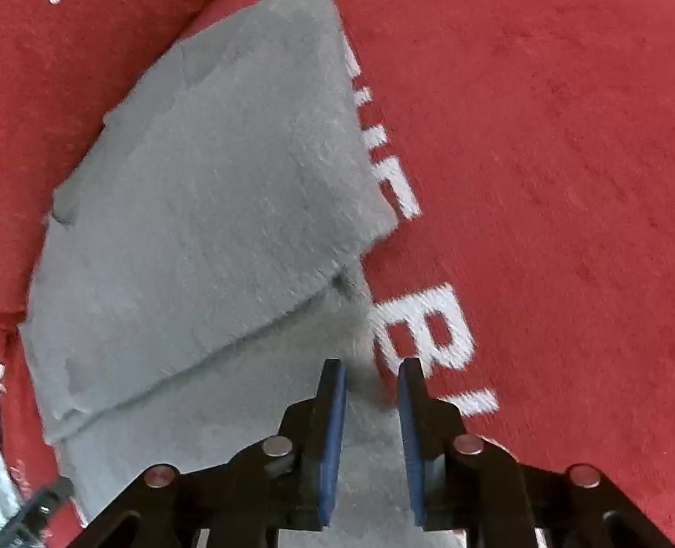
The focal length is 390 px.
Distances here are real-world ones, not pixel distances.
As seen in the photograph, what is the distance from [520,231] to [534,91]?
0.177 ft

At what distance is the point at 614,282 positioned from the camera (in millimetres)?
102

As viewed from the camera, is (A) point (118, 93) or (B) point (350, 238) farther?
(A) point (118, 93)

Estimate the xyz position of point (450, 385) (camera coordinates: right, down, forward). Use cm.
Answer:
(3.9, 3.9, 12.6)

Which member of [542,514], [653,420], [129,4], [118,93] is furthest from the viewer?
[118,93]

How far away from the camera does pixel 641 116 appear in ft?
0.323

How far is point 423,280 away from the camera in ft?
0.440

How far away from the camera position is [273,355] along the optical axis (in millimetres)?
159

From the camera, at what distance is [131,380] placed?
20.9cm

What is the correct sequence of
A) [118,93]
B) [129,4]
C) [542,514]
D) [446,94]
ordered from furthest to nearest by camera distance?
[118,93] > [129,4] > [446,94] > [542,514]

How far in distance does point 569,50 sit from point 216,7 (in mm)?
239

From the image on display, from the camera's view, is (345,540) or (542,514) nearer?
(542,514)

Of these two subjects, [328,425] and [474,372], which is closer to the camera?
[328,425]

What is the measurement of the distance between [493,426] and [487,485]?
0.059 m

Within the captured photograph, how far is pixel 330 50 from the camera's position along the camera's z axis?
0.150 meters

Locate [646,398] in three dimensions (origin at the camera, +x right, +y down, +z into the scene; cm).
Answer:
(10.0, 4.1, 9.3)

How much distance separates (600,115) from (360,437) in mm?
149

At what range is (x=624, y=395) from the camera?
0.319 feet

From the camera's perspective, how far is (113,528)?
5.5cm

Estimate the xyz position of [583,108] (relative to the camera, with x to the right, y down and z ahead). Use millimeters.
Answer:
(86, -60, 109)

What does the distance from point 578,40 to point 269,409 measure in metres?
0.199

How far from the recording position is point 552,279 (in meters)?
0.112

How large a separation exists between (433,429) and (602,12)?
0.561 ft
